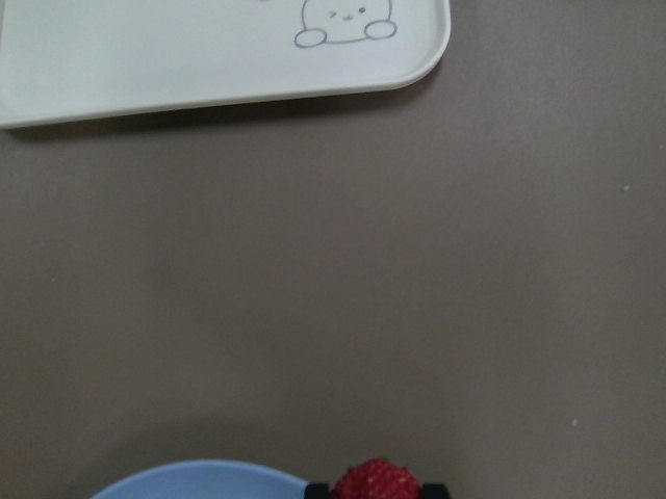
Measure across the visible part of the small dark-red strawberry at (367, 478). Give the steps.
Real span ≈ 2.3 cm
Opposite edges: (340, 478), (414, 478)
Span in pixels = 414 − 340 = 74 px
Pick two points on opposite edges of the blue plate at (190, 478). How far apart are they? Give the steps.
Real span ≈ 8.5 cm
Opposite edges: (123, 479), (302, 479)
Span in pixels = 302 − 123 = 179 px
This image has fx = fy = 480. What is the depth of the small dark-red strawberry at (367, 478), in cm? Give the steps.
Distance from the camera = focal length × real span / span in pixels = 480 × 2.3 / 74 = 14.9 cm
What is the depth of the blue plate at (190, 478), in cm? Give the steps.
Distance from the camera = focal length × real span / span in pixels = 480 × 8.5 / 179 = 22.8 cm
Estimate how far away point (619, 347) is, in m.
0.233
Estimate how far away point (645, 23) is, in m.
0.258
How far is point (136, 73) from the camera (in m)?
0.299
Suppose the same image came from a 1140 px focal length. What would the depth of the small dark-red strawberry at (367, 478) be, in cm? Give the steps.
Distance from the camera = focal length × real span / span in pixels = 1140 × 2.3 / 74 = 35.4 cm
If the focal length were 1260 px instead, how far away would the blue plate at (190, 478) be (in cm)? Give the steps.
Distance from the camera = focal length × real span / span in pixels = 1260 × 8.5 / 179 = 59.8 cm
